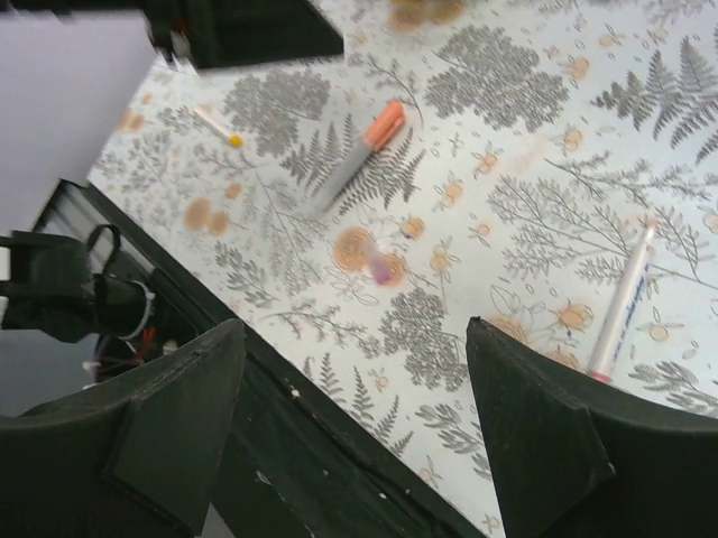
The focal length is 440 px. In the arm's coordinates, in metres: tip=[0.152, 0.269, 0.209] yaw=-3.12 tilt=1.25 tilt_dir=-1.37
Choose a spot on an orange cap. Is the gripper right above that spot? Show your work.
Orange cap: pixel (389, 120)
Spot straight below the gripper: (490, 380)
Error right in the image ≈ -0.058 m
Error up in the image ≈ 0.219 m
Image right, in the arm's axes = (cos(yaw), sin(yaw)) = (cos(-3.12), sin(-3.12)) = (-1.000, -0.022)
Image up, in the arm's axes = (-sin(yaw), cos(yaw)) = (0.022, -1.000)
Move = error right * image right + error up * image up = -0.058 * (-1.000, -0.022) + 0.219 * (0.022, -1.000) = (0.063, -0.218) m
New position = tip + move = (0.152, 0.269) + (0.063, -0.218) = (0.215, 0.051) m
Length of the move = sqrt(0.063^2 + (-0.218)^2) = 0.227 m
Lined up (within 0.02 m)? 0.227 >= 0.02, so no
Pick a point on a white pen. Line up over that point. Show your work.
White pen: pixel (601, 363)
Spot straight below the gripper: (490, 380)
Error right in the image ≈ 0.071 m
Error up in the image ≈ 0.005 m
Image right, in the arm's axes = (cos(yaw), sin(yaw)) = (cos(-3.12), sin(-3.12)) = (-1.000, -0.022)
Image up, in the arm's axes = (-sin(yaw), cos(yaw)) = (0.022, -1.000)
Move = error right * image right + error up * image up = 0.071 * (-1.000, -0.022) + 0.005 * (0.022, -1.000) = (-0.071, -0.007) m
New position = tip + move = (0.152, 0.269) + (-0.071, -0.007) = (0.081, 0.262) m
Length of the move = sqrt((-0.071)^2 + (-0.007)^2) = 0.071 m
Lined up already (within 0.02 m)? 0.071 >= 0.02, so no
